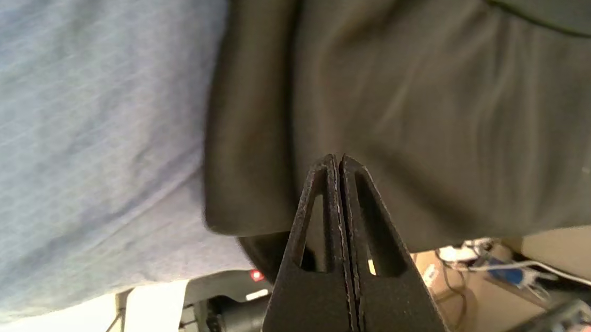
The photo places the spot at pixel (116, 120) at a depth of 186 millimetres.
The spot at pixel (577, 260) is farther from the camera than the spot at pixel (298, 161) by 904 millimetres.
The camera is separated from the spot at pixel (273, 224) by 202 millimetres.
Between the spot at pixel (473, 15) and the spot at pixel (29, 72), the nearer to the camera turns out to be the spot at pixel (29, 72).
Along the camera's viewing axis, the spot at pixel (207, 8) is 189 millimetres out.
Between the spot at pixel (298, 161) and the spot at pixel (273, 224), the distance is 39 millimetres.
